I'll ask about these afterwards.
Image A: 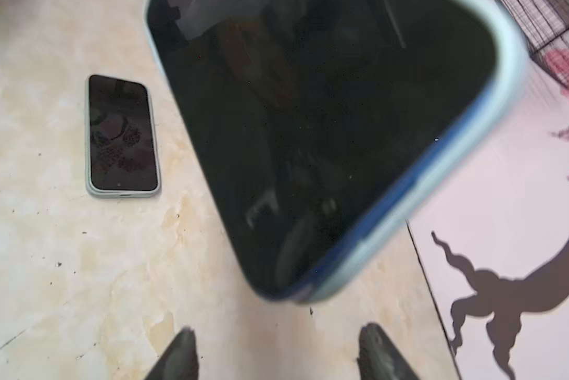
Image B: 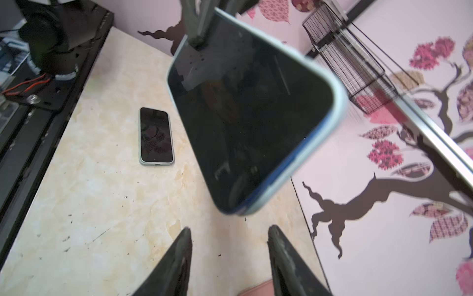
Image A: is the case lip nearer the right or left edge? right
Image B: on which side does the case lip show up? right
